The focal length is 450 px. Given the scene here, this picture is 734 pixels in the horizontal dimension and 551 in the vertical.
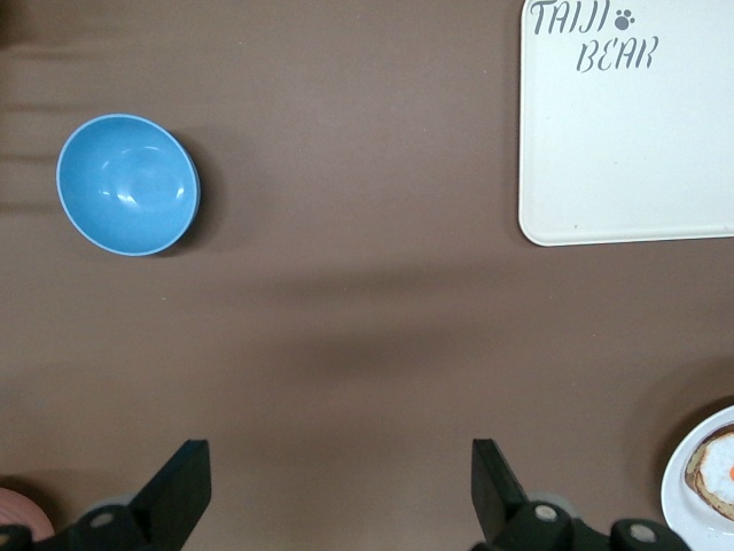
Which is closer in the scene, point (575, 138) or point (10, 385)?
point (575, 138)

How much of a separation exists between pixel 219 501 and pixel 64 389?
23.3 centimetres

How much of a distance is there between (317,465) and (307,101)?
0.427 meters

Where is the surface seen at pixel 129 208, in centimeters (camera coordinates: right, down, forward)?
(-25.9, -7.7, 47.2)

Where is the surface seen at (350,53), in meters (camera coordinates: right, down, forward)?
(-0.021, -0.234, 0.454)

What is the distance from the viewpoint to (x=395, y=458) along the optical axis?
550 millimetres

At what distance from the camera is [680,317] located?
51.5 centimetres

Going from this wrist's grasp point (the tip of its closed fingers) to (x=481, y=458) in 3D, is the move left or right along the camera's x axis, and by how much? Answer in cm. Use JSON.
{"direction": "right", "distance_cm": 4.4}

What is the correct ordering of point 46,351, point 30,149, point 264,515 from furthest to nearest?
point 264,515
point 46,351
point 30,149

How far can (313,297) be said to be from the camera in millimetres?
507

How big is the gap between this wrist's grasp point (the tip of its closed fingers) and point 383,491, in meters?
0.446

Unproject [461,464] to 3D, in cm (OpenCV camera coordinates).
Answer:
(11.3, 22.9, 55.2)

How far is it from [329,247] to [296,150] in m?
0.109

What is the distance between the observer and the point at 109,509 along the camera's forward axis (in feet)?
0.353

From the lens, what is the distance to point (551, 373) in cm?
52.8

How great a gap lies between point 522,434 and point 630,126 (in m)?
0.373

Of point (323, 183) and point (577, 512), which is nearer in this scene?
point (323, 183)

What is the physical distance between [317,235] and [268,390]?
19.5 centimetres

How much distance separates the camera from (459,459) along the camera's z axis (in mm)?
551

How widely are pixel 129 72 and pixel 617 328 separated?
60.7cm

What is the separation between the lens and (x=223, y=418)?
53.7 cm

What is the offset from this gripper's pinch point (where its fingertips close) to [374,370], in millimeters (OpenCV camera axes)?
(15, 43, 362)

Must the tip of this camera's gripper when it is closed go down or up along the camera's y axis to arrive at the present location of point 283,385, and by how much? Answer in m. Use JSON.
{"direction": "down", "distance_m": 0.062}

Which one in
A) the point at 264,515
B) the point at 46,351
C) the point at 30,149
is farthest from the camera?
the point at 264,515

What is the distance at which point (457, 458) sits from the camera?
1.806ft

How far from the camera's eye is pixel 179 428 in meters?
0.540

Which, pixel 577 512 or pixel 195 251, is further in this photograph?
pixel 577 512
